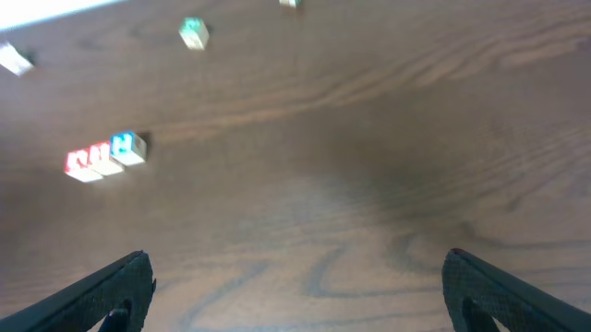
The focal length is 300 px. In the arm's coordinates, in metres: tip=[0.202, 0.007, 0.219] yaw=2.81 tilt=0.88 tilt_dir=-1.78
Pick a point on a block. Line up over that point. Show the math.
Block: at (127, 146)
Going straight down, the gripper lands at: (327, 297)
Gap right in the image ≈ -0.240 m
Gap up in the image ≈ 0.172 m
Image right, in the arm's axes = (cos(yaw), sin(yaw)) = (cos(2.81), sin(2.81)) = (-0.946, 0.326)
Image up, in the arm's axes = (-sin(yaw), cos(yaw)) = (-0.326, -0.946)
Move = gap right × image right + gap up × image up = -0.240 × (-0.946, 0.326) + 0.172 × (-0.326, -0.946) = (0.171, -0.241) m
Goal = tip + move = (0.202, 0.007) + (0.171, -0.241) = (0.373, -0.234) m
Distance to move = √(0.171² + (-0.241)²) = 0.296 m
Already lined up (within 0.02 m)? 0.296 ≥ 0.02, so no
